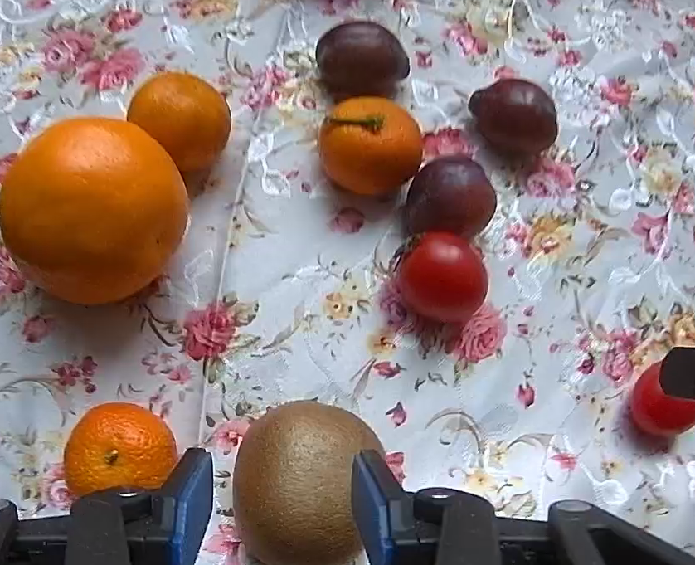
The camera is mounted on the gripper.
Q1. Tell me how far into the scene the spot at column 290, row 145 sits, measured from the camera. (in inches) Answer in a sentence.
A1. The camera sees the spot at column 290, row 145 at a depth of 10.1 in.

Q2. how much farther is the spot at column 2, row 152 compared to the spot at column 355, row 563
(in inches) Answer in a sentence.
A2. Along the optical axis, the spot at column 2, row 152 is offset behind the spot at column 355, row 563 by 1.5 in.

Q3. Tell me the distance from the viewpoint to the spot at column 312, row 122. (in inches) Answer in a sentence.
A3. The spot at column 312, row 122 lies at roughly 10.4 in from the camera.

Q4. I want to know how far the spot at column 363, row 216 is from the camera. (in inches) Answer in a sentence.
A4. The distance from the camera to the spot at column 363, row 216 is 9.9 in.

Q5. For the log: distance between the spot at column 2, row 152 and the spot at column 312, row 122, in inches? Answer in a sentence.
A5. The spot at column 2, row 152 and the spot at column 312, row 122 are 5.4 in apart.

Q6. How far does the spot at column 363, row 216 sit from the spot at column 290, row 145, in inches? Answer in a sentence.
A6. Between the spot at column 290, row 145 and the spot at column 363, row 216, the distance is 1.7 in.

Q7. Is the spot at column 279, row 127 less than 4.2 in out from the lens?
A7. No

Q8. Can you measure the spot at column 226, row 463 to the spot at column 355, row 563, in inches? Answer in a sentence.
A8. The distance separating the spot at column 226, row 463 and the spot at column 355, row 563 is roughly 2.3 in.

